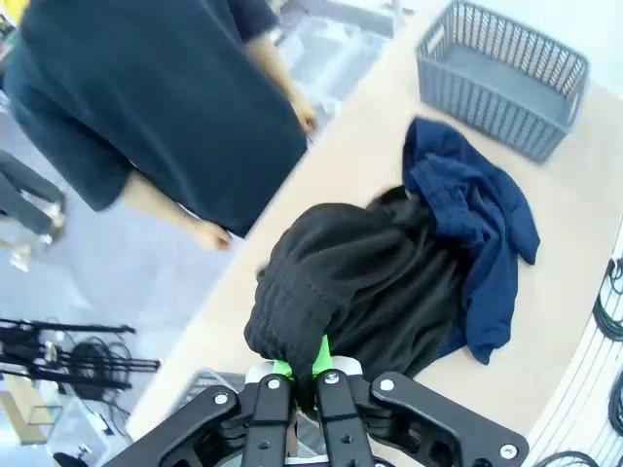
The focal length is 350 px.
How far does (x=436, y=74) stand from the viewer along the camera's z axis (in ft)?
1.738

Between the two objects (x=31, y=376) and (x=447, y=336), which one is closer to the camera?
(x=447, y=336)

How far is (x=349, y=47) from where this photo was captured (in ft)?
5.680

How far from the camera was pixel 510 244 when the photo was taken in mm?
498

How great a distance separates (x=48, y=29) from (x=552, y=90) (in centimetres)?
89.9

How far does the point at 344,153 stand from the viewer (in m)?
0.640

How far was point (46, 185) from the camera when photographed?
187.2cm

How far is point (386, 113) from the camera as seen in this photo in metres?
0.645

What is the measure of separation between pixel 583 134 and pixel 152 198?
34.55 inches

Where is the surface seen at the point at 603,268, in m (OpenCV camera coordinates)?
(0.511, 0.054, 0.462)

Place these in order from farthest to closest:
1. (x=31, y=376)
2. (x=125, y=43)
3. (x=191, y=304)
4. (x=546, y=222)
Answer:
(x=191, y=304) > (x=31, y=376) > (x=546, y=222) > (x=125, y=43)

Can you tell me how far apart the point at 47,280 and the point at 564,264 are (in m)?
2.624

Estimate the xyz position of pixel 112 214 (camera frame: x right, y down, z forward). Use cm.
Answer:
(-118.7, -13.5, 187.7)

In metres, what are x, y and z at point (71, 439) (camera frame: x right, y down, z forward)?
(-1.429, 1.209, 1.496)

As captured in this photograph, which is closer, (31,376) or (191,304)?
(31,376)

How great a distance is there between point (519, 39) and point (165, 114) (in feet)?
2.218

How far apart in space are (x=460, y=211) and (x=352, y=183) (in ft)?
0.722

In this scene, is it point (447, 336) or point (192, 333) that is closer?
point (447, 336)

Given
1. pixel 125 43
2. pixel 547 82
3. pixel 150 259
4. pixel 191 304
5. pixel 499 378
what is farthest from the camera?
pixel 150 259

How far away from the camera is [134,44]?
407 millimetres

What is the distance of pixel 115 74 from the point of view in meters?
0.413

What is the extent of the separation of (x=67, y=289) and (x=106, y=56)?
1.972 meters

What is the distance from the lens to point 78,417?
4.888 ft
